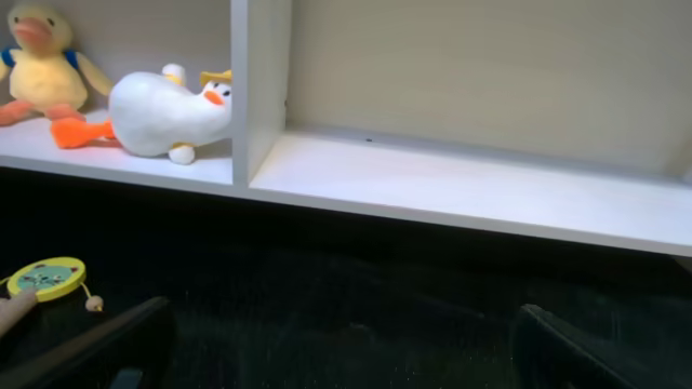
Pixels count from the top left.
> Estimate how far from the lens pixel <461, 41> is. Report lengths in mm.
That's 431 mm.
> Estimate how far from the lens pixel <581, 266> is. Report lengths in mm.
That's 418 mm.
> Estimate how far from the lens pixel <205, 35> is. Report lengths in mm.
That's 400 mm.
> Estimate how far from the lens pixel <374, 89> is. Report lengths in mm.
That's 461 mm.
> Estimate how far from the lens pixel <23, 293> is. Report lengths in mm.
That's 272 mm.
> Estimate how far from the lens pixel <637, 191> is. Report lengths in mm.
That's 423 mm.
